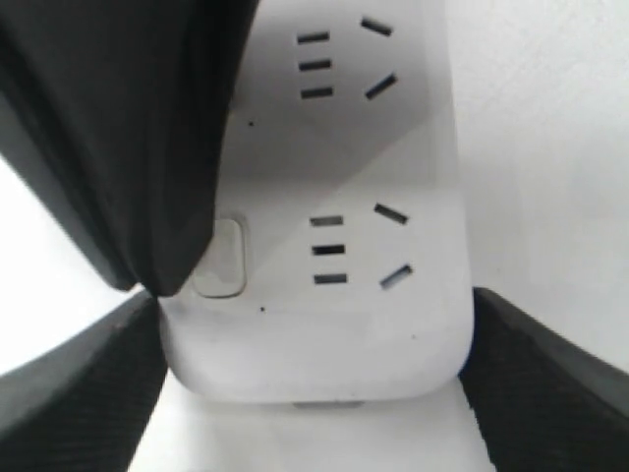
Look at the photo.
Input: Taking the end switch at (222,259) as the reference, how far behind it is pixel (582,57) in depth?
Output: approximately 31 millimetres
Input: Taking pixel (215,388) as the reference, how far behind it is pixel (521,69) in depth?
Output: approximately 31 millimetres
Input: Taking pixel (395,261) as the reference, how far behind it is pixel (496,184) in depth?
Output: approximately 35 millimetres
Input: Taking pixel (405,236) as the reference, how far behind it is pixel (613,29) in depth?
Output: approximately 33 millimetres
